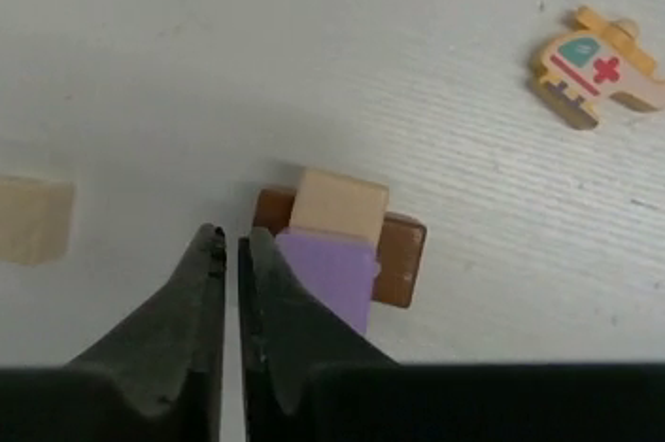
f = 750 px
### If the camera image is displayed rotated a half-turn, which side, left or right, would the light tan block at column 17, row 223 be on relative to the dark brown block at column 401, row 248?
Right

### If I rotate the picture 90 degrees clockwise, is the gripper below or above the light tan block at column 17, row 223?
Below

